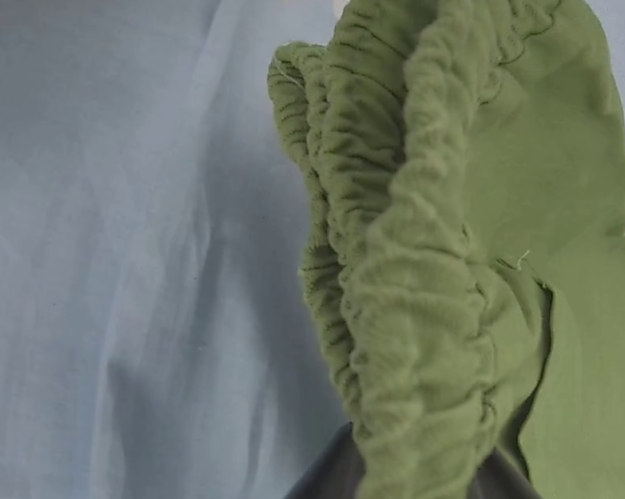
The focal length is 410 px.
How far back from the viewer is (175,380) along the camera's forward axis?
11.0 cm

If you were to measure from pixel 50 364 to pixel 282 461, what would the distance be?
0.072m

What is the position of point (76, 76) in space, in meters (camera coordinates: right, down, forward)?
(-0.063, -0.043, 0.098)

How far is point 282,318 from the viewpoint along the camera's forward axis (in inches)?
5.03

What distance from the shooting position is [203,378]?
0.376ft

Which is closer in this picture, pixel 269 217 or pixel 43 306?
pixel 43 306

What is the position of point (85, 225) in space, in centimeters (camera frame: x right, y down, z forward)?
(-5.7, -0.5, 10.1)

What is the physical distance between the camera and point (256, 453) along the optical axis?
121mm

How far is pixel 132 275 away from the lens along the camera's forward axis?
0.106m

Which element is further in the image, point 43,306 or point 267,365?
point 267,365

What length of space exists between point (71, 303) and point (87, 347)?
1.1 cm

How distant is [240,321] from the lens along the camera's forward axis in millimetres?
121

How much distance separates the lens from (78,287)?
0.326ft

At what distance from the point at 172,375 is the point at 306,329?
43 mm

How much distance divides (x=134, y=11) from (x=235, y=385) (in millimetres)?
109

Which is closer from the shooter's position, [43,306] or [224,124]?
[43,306]

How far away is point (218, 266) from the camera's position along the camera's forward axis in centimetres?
11.8

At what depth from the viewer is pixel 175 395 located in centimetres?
11.0

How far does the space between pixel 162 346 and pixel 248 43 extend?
93mm

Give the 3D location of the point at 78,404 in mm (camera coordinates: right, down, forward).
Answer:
(-59, 38, 97)

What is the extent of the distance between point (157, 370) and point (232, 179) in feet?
0.185
